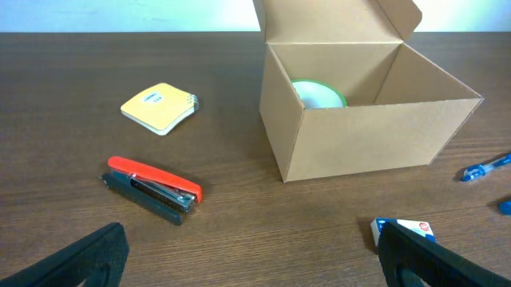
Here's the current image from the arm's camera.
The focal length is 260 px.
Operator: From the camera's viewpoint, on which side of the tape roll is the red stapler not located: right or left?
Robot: Right
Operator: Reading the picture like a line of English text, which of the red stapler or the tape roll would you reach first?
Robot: The red stapler
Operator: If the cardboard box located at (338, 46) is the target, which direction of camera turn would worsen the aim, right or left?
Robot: Left
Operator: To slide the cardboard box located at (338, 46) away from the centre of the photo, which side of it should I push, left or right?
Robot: Left
